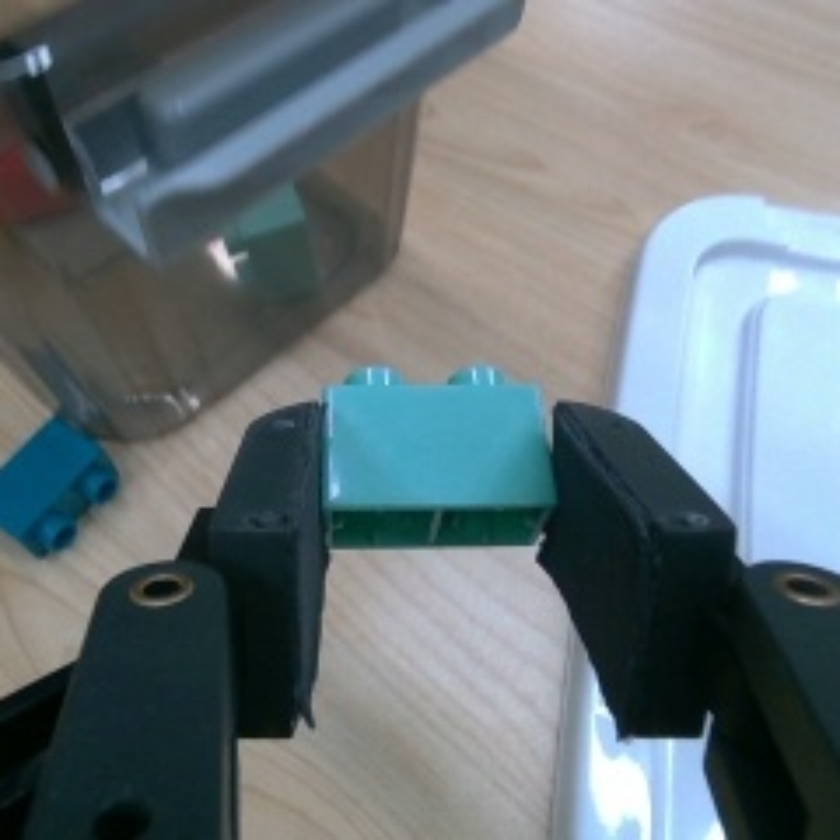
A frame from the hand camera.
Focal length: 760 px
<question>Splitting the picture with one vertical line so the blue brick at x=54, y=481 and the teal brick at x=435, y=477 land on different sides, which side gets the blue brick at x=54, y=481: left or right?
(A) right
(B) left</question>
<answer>(B) left</answer>
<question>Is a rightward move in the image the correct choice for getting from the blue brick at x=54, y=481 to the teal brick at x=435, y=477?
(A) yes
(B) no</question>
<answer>(A) yes</answer>
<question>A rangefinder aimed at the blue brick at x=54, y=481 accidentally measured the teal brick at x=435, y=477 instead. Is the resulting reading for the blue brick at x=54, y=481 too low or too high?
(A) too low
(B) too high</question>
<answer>(A) too low</answer>
